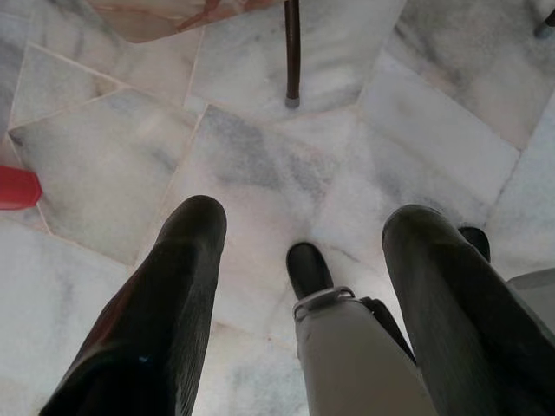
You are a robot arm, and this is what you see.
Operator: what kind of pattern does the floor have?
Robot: It has grey, marble-like veining on pale, irregularly cut slabs.
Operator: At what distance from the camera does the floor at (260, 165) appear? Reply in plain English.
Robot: The floor at (260, 165) sits 64.8cm from the camera.
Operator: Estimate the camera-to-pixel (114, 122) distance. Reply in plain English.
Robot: In this image, the depth of pixel (114, 122) is roughly 65.7cm.
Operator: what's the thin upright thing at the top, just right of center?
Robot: a dark furniture leg
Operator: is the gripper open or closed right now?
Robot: It's open, with a wide gap between the two dark fingers.
